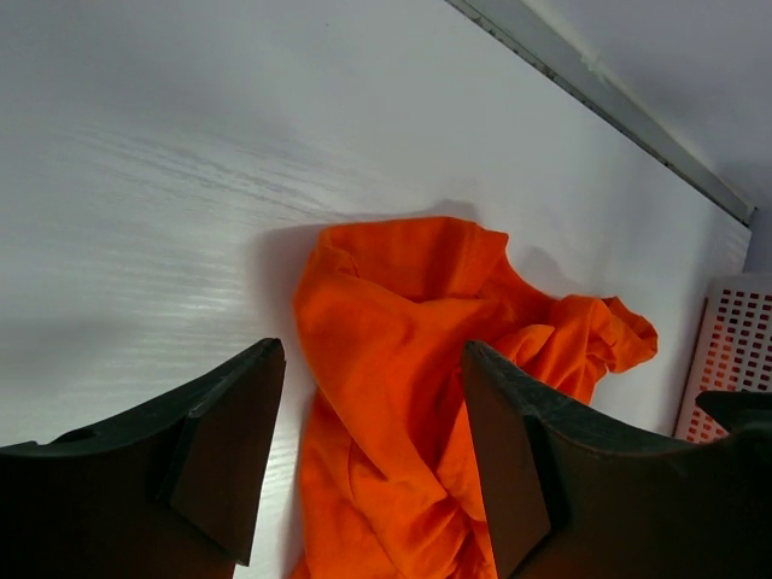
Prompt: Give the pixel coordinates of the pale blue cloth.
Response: This image doesn't seem to have a pale blue cloth in it.

Prompt: Give the pixel coordinates of the rumpled orange cloth.
Response: <398, 363>

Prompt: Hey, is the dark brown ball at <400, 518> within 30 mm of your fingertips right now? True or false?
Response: I can't see the dark brown ball here.

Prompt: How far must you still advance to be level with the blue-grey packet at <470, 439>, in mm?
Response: I don't see any blue-grey packet in this image.

